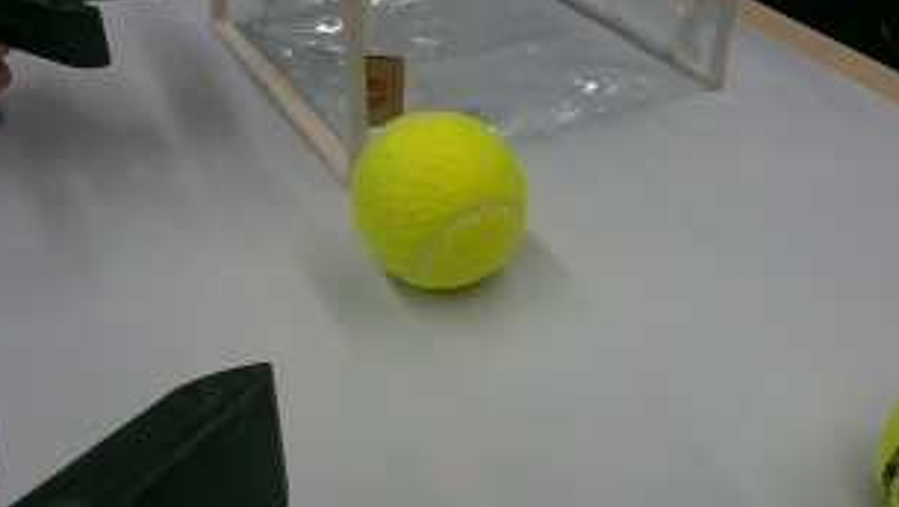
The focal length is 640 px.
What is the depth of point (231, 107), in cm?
34.6
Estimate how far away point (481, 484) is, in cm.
20.4
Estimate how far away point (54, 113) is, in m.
0.328
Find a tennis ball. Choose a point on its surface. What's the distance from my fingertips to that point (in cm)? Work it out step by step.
Where the fingertips would meet: pixel (588, 384), depth ≈ 11.2 cm
Tennis ball: pixel (437, 193), depth ≈ 21.6 cm
Ahead = object depth − fingertip depth = 21.6 − 11.2 = 10.4 cm
Right of the fingertips ≈ -4.3 cm
Down from the fingertips ≈ -5.8 cm
Straight-line distance = √(ahead² + right² + down²) = √(10.4² + (-4.3)² + (-5.8)²) = 12.7 cm
